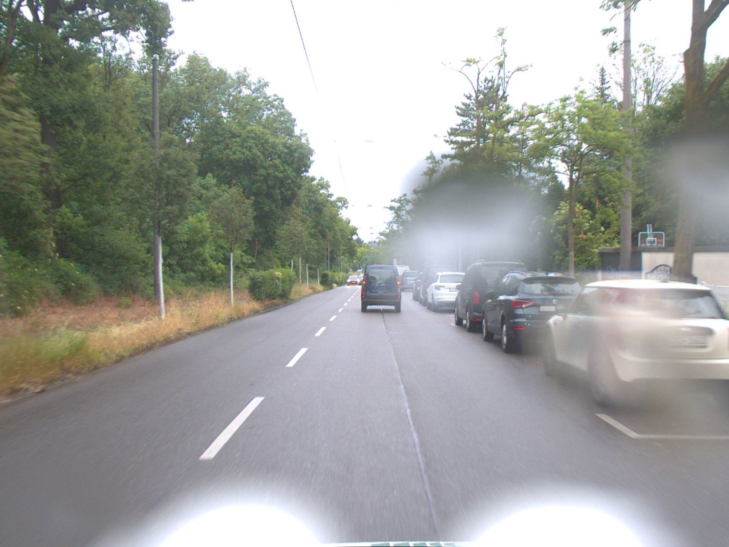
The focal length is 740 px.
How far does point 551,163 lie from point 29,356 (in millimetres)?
15819

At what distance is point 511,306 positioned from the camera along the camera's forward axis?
14358mm

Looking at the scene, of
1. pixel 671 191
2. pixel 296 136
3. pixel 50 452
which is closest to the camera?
pixel 50 452

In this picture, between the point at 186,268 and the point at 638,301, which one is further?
the point at 186,268

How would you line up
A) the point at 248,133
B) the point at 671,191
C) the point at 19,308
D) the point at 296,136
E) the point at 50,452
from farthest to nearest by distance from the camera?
the point at 296,136, the point at 248,133, the point at 671,191, the point at 19,308, the point at 50,452

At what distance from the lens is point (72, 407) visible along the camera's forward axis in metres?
9.00

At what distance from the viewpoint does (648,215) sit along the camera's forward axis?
36.0 metres

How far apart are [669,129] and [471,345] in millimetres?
25730

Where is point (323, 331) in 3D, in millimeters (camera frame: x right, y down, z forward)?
(-1082, 1470, 19577)

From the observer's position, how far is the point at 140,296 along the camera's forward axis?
106 feet

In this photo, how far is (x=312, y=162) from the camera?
75.6m

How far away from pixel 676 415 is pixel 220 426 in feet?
16.2

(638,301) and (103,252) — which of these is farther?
(103,252)

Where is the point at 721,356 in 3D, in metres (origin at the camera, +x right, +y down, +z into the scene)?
(4.04, 0.89, 8.20)

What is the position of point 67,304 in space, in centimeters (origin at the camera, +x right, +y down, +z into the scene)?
(-1134, 111, 2851)

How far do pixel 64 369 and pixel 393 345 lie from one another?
6.53 metres

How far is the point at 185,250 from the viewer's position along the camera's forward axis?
153 ft

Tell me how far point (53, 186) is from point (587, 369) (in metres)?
23.5

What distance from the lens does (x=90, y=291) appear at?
30.0 meters

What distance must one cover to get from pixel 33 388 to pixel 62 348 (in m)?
1.79

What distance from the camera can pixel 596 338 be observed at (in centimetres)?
889

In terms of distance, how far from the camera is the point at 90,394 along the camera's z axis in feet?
32.9

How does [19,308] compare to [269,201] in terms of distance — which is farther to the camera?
[269,201]
